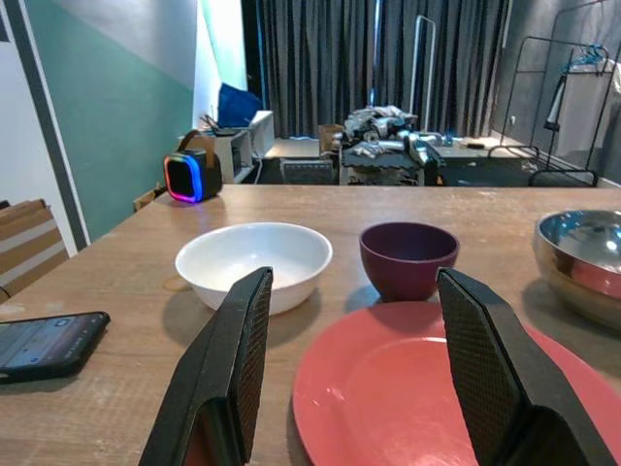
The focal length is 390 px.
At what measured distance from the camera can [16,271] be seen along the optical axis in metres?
0.828

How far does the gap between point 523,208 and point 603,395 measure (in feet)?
1.450

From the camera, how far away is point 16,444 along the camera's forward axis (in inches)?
10.18

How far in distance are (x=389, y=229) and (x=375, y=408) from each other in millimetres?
214

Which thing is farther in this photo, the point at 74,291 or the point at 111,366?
the point at 74,291

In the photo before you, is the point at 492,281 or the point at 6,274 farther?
the point at 6,274

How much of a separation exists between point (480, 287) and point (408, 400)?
0.208 metres

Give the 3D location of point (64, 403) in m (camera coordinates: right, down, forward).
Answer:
(-0.181, 0.128, 0.287)

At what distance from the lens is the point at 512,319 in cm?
7.9

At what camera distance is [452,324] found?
0.097 m

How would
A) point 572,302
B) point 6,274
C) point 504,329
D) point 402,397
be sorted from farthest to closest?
point 6,274 → point 572,302 → point 402,397 → point 504,329

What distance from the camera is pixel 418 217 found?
2.019 ft

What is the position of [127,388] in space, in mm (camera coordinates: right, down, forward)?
(-140, 122, 298)

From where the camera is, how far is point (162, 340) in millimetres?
351

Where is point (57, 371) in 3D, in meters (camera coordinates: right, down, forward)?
(-0.201, 0.112, 0.309)

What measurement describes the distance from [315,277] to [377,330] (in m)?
0.072

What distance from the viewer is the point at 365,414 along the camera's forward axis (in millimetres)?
256

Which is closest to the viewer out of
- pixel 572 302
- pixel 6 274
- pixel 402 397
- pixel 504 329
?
pixel 504 329

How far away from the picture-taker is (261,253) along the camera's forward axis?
1.523 ft

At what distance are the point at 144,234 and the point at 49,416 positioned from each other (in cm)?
33.5

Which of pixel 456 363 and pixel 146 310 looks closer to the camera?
pixel 456 363

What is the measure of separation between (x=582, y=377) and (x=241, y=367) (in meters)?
0.302

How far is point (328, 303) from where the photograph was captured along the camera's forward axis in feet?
1.293
